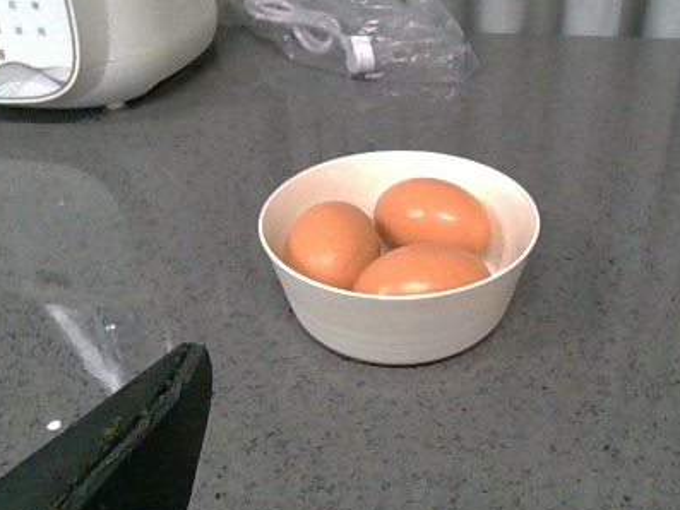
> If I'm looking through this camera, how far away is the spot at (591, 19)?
Approximately 65.3 cm.
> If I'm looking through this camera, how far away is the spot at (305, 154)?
Approximately 45.3 cm.
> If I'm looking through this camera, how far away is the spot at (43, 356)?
Approximately 30.3 cm.
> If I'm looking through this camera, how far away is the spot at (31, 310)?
Approximately 33.0 cm.
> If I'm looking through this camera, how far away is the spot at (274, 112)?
Approximately 51.8 cm.
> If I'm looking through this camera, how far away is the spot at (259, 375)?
Approximately 28.3 cm.
